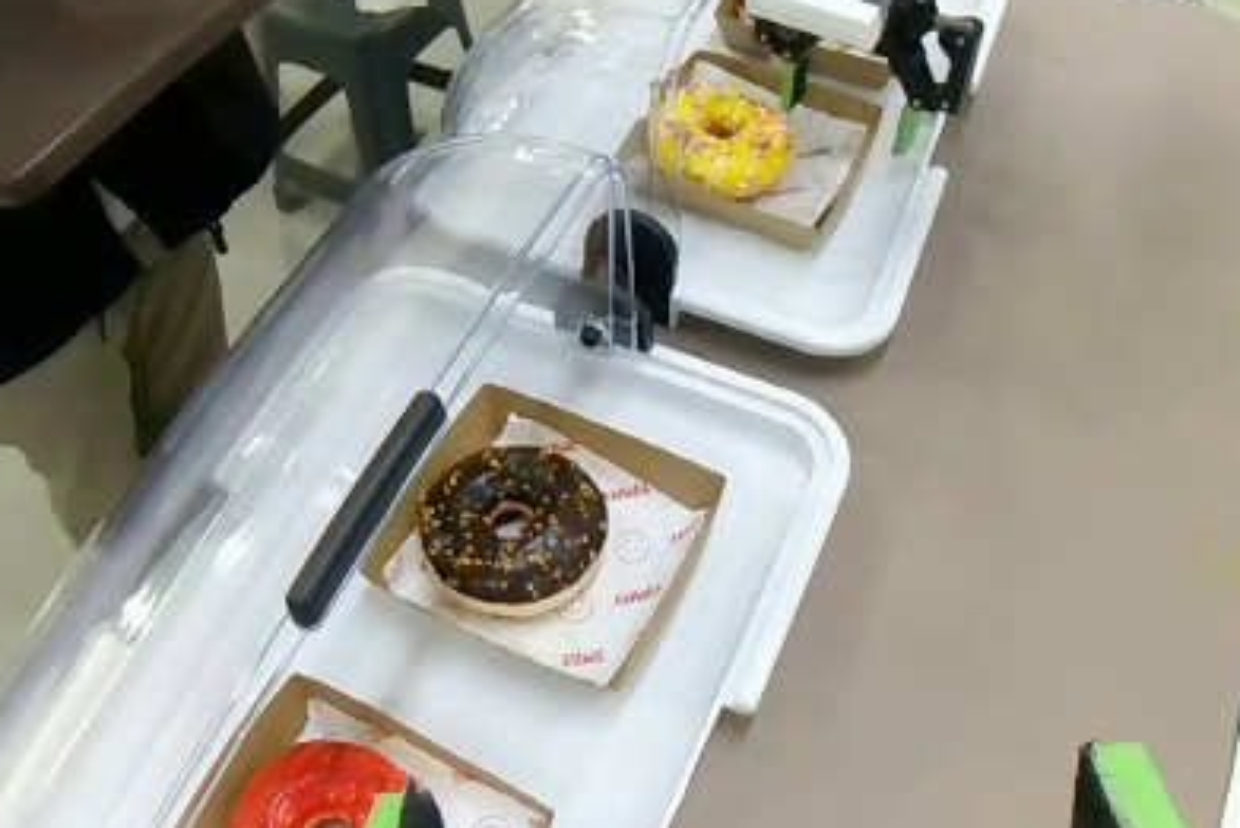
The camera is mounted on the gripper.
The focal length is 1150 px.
Q1. Would the chocolate donut seen at x=515, y=525 make it through a 0.05m-wide passage? (yes/no)
A1. no

Q2. Pick the nearer of the cardboard tray seen at x=699, y=486 and the red donut seen at x=318, y=785.
A2. the red donut

Q3. how far the chocolate donut seen at x=515, y=525 from the cardboard tray seen at x=699, y=486
Measure in meters. A rough figure will do.
A3. 0.10m

